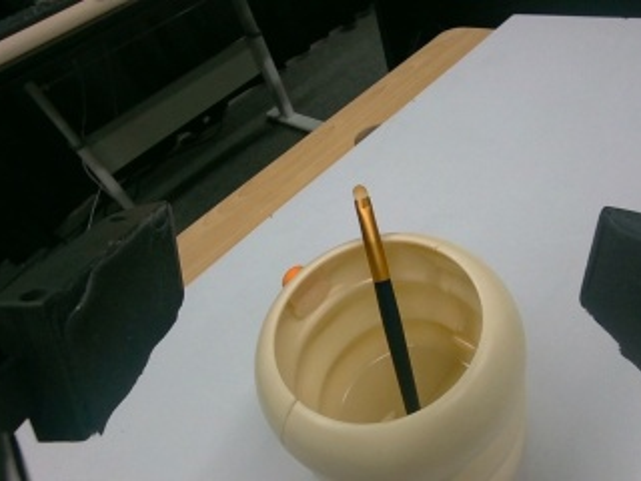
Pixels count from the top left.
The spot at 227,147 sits 2038 mm from the camera.
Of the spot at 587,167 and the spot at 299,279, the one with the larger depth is the spot at 587,167.
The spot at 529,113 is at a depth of 379 mm.
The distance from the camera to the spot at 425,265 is 193 mm.
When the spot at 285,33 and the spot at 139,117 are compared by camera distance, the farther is the spot at 285,33.
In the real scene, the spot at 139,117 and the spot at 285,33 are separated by 1237 mm, point to point.
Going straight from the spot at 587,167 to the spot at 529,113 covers 92 mm.
